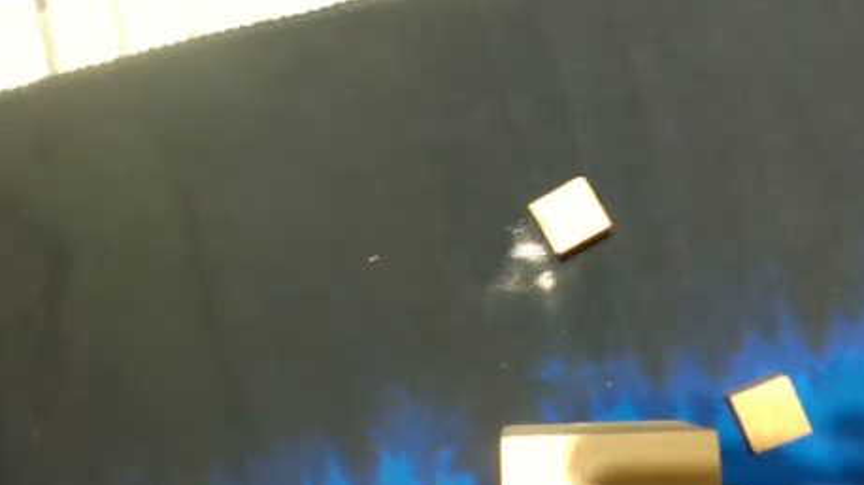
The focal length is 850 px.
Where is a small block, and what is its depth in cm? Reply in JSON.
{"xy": [766, 408], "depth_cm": 42.5}
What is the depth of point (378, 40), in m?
0.483
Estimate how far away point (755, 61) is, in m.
0.459
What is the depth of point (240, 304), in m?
0.488
